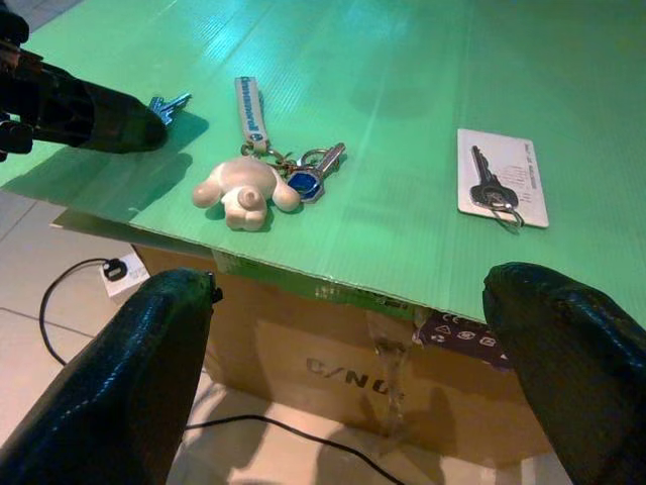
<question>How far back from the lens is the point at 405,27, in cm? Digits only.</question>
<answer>36.7</answer>
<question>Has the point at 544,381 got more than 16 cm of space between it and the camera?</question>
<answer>no</answer>
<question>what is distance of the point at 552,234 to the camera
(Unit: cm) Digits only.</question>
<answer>23.0</answer>
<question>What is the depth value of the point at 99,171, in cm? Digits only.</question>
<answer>24.6</answer>
